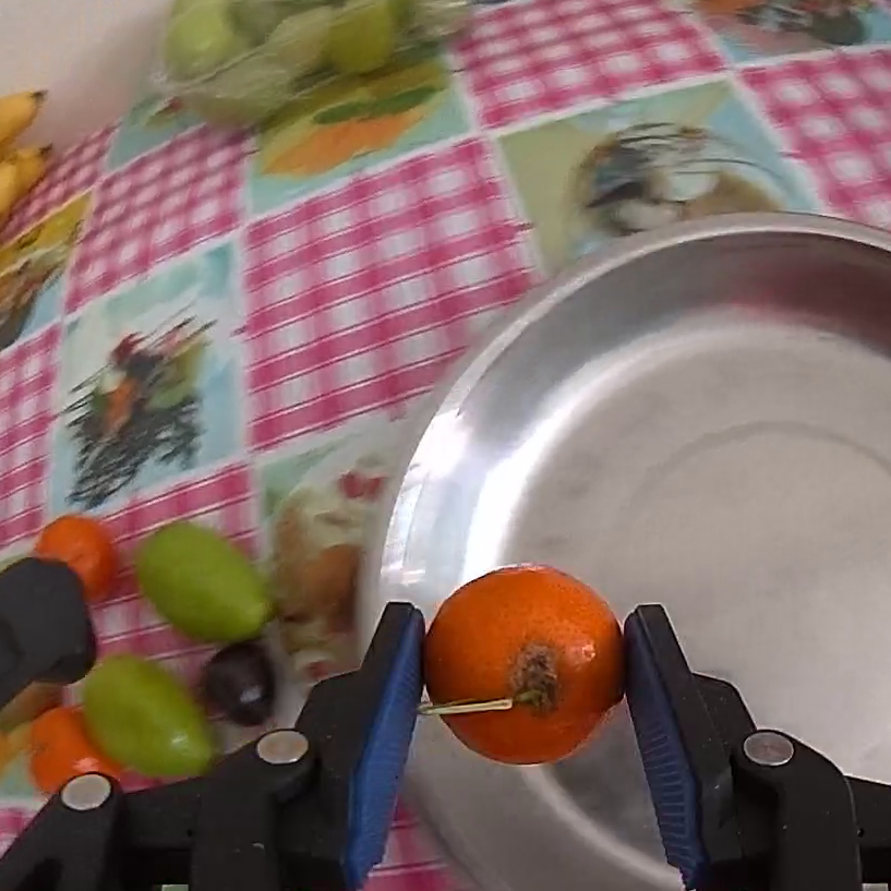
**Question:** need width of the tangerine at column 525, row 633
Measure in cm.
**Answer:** 3.4 cm.

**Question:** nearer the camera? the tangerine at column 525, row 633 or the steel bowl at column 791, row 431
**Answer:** The tangerine.

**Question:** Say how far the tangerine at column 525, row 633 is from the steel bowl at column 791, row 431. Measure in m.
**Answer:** 0.136 m.

